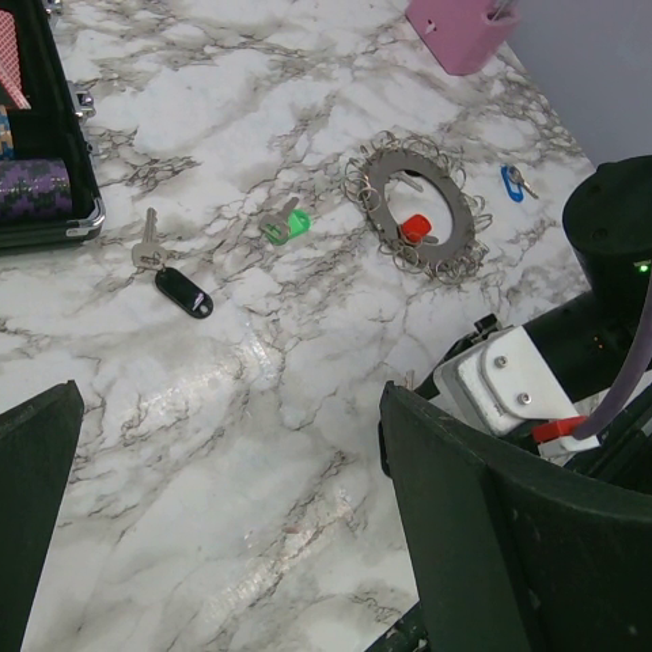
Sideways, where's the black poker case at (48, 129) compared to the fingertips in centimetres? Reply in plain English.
From here, 13.3 centimetres left.

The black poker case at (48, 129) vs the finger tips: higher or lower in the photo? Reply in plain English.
The black poker case at (48, 129) is higher in the photo.

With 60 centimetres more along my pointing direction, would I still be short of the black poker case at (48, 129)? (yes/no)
no

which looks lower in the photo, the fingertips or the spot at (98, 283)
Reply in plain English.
The fingertips are lower in the photo.

